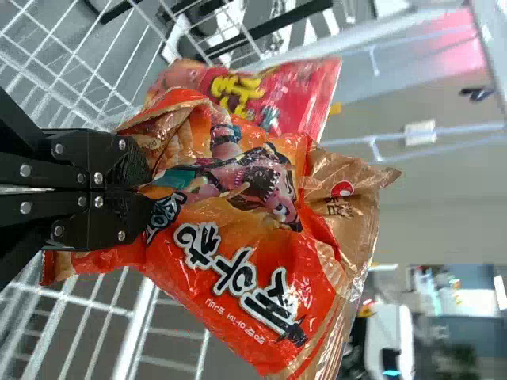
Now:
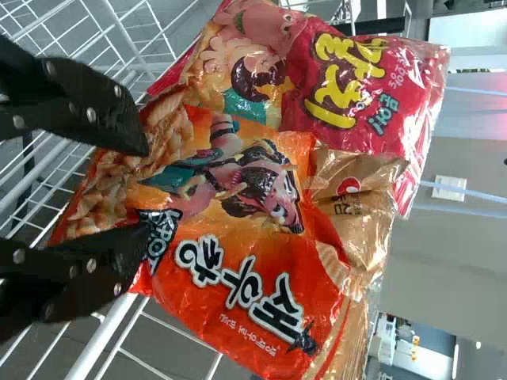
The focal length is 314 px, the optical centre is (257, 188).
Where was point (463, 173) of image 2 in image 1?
[429, 115]
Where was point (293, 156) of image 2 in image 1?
moved
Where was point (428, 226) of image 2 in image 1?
[411, 175]
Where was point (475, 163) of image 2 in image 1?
[436, 103]
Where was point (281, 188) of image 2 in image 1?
moved
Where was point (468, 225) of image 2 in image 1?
[446, 161]
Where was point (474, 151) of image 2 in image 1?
[432, 93]
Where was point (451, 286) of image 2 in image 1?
[451, 220]
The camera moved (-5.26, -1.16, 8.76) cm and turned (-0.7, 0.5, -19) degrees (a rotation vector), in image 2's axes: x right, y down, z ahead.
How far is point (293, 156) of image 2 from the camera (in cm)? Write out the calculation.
In image 1: it moved, so can't triangulate
Depth ≈ 19.0 cm
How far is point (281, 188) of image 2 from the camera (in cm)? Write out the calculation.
In image 1: it moved, so can't triangulate
Depth ≈ 17.3 cm
